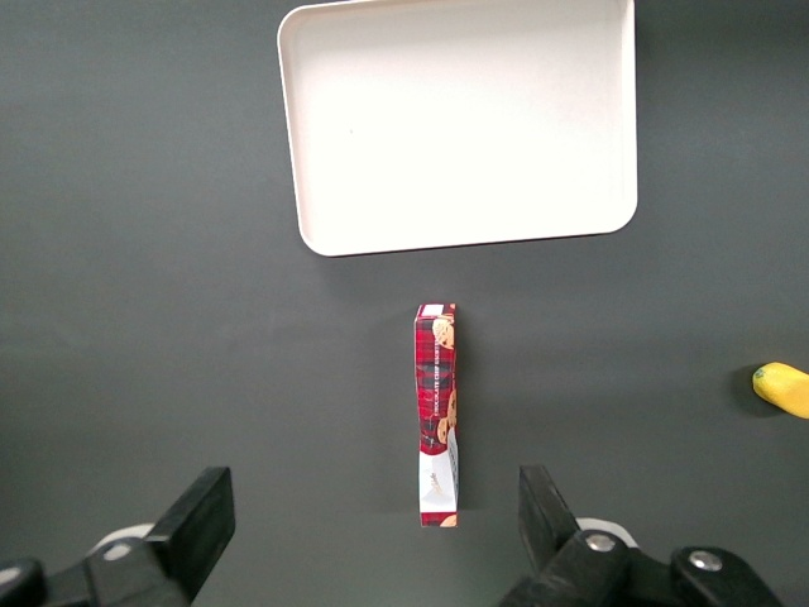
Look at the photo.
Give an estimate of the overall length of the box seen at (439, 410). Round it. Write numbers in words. twenty-four centimetres
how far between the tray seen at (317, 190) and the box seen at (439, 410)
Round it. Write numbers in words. twenty-seven centimetres
